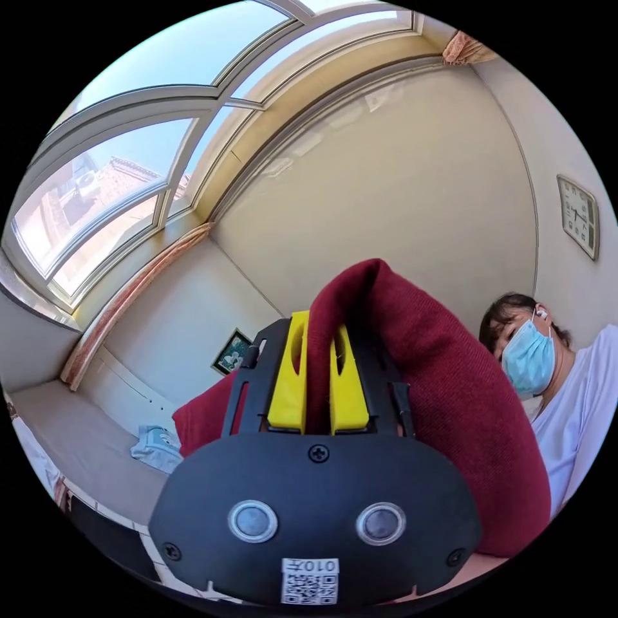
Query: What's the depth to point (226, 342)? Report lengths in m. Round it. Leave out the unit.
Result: 2.82
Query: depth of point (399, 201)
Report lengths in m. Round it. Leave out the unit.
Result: 1.52
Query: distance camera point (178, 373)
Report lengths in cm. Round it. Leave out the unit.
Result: 213
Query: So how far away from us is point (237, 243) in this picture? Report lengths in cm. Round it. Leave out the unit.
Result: 274
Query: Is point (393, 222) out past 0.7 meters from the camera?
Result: Yes.
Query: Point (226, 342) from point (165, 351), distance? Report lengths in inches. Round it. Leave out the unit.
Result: 40
